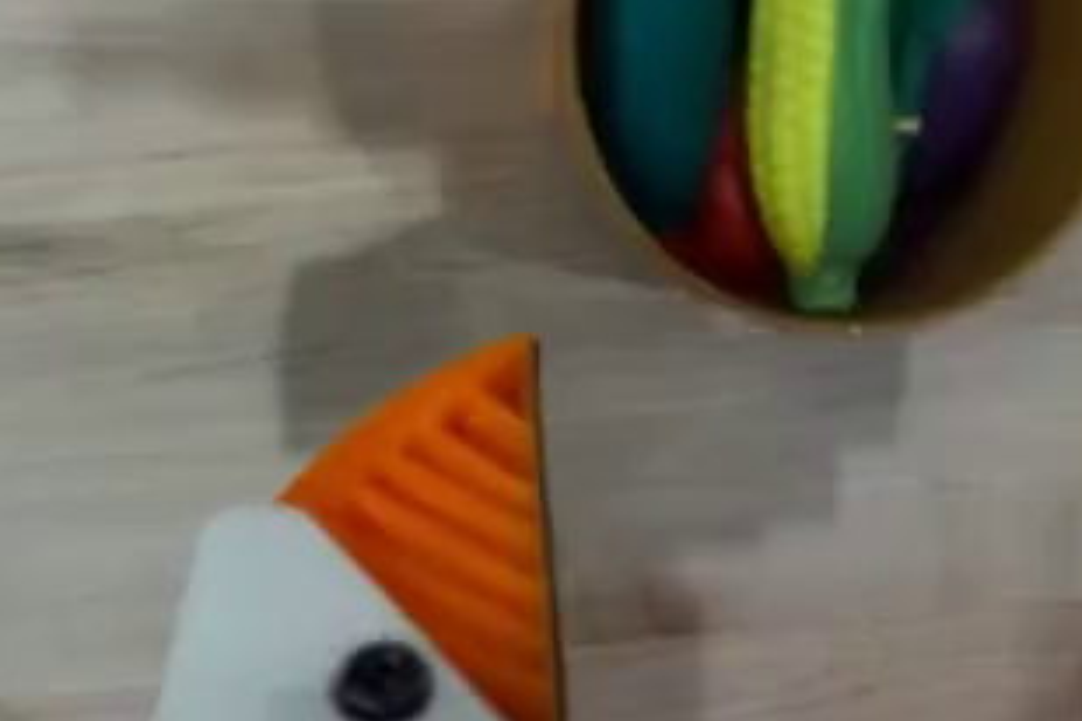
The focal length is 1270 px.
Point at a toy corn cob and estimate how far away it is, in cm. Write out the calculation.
Position in the image: (821, 89)
Endpoints: (747, 102), (890, 104)
Size in the image = sqrt((890 - 747)^2 + (104 - 102)^2) = 143 px
True size ≈ 3.3 cm
Distance = focal length * true size / size in the image = 1270 * 3.3 / 143 = 29.3 cm
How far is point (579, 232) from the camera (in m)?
0.387
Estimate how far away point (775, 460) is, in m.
0.397
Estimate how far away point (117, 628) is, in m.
0.372
